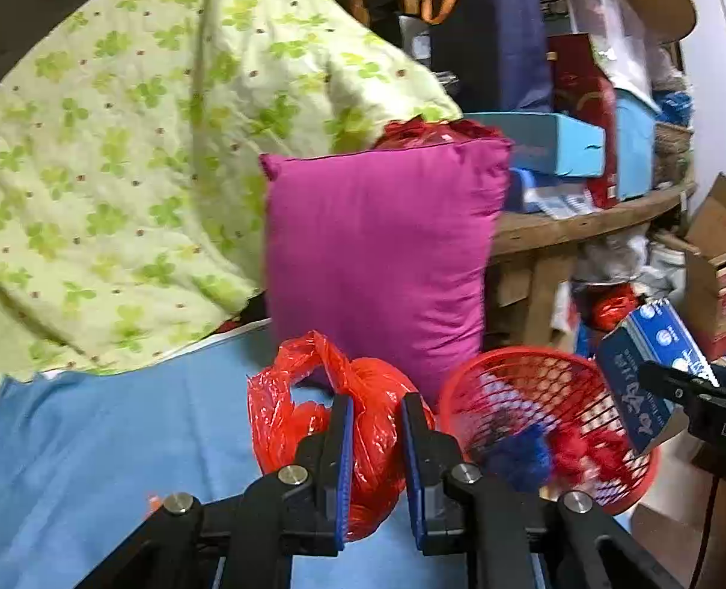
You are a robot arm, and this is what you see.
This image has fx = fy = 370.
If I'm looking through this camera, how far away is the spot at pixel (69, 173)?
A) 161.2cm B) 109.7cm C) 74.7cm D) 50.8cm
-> C)
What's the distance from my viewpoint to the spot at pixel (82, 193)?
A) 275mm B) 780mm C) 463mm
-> B)
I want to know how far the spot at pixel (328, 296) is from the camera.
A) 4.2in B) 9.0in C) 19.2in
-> C)
